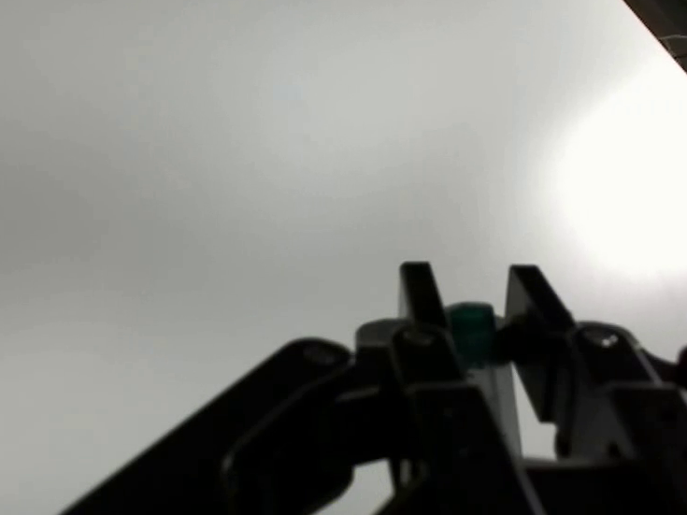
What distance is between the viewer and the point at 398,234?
1.564 ft

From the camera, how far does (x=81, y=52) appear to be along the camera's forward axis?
1.318ft

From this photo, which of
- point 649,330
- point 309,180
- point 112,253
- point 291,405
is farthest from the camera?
point 649,330

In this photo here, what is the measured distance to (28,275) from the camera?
337 mm

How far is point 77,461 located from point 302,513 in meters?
0.233

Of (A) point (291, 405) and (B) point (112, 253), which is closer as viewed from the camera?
(A) point (291, 405)

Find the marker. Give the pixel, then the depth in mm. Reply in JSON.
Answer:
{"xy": [473, 334], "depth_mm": 161}

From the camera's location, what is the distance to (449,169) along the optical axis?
53.4 cm

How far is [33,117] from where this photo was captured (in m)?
0.370

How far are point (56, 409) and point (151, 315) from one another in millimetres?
65

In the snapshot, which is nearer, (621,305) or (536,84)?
(621,305)

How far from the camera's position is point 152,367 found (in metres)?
0.350

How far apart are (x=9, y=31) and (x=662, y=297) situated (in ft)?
1.816

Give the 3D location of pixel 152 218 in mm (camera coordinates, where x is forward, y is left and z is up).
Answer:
(384, 106, 22)

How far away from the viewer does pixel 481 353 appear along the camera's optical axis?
0.528 ft

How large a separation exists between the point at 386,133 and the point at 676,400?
428mm

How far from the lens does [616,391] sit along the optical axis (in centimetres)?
10.4

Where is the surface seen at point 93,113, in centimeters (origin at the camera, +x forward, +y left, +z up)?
(39.0, 14.3, 8.2)
